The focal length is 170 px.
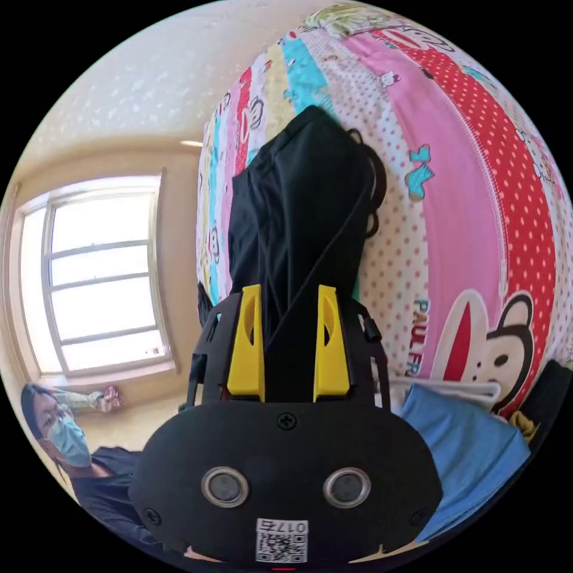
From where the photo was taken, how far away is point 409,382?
0.180 metres

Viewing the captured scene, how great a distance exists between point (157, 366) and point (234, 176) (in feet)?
6.116

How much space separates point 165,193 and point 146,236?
0.464m

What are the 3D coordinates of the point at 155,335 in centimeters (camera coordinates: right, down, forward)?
(-135.2, 44.2, 142.1)

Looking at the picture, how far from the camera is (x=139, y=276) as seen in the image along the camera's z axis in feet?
4.097

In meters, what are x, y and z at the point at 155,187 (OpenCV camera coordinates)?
(-1.298, -1.067, 1.183)

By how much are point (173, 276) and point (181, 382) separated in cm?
113.7

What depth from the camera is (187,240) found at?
4.412ft

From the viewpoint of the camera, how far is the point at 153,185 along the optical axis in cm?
114.6

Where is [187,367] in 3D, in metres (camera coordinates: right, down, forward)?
(-1.035, 0.798, 1.507)

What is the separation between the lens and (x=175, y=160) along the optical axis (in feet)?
3.627

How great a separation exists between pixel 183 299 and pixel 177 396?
108.6cm

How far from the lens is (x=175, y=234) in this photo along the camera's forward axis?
127.6 cm

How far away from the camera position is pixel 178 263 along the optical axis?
1335 millimetres

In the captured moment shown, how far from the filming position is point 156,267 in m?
1.219

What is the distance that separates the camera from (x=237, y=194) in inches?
19.99

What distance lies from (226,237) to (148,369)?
167.3cm

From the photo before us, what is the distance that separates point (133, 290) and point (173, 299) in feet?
1.557
